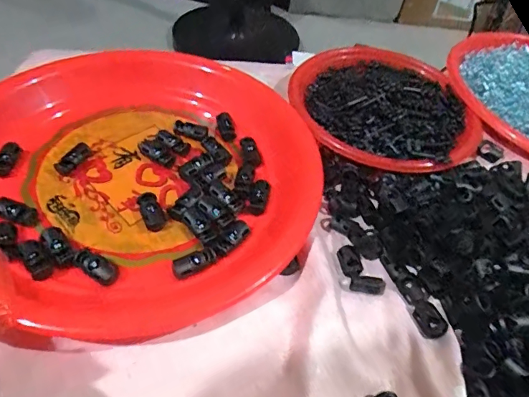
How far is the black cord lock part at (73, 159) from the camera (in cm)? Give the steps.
Opposite edges: (57, 172), (88, 146)
True size ≈ 2.9 cm
Size in the image = sqrt((88 - 57)^2 + (172 - 146)^2) = 40 px
Focal length ≈ 440 px
Distance from the camera = focal length * true size / size in the image = 440 * 2.9 / 40 = 31.9 cm
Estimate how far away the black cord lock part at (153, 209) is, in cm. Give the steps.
Opposite edges: (142, 193), (160, 230)
True size ≈ 2.7 cm
Size in the image = sqrt((160 - 142)^2 + (230 - 193)^2) = 41 px
Distance from the camera = focal length * true size / size in the image = 440 * 2.7 / 41 = 29.0 cm
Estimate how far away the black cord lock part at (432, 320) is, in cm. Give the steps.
Opposite edges: (416, 304), (440, 336)
True size ≈ 2.4 cm
Size in the image = sqrt((440 - 416)^2 + (336 - 304)^2) = 40 px
Distance from the camera = focal length * true size / size in the image = 440 * 2.4 / 40 = 26.4 cm
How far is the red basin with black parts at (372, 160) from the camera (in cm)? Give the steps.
Opposite edges: (287, 88), (482, 137)
True size ≈ 17.2 cm
Size in the image = sqrt((482 - 287)^2 + (137 - 88)^2) = 201 px
Distance from the camera = focal length * true size / size in the image = 440 * 17.2 / 201 = 37.7 cm
